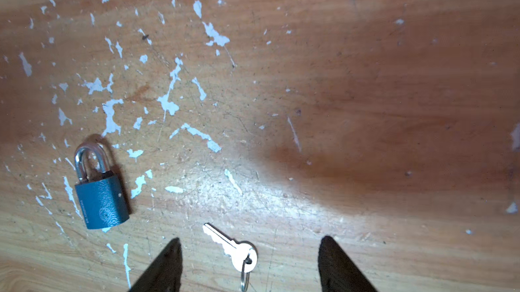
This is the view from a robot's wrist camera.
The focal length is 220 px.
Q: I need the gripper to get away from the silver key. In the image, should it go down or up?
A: up
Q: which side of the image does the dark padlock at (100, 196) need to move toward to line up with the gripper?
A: right
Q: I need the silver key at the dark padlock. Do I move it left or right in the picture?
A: left
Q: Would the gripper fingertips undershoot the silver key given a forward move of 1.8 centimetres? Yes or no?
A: yes
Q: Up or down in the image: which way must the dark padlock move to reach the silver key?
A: down
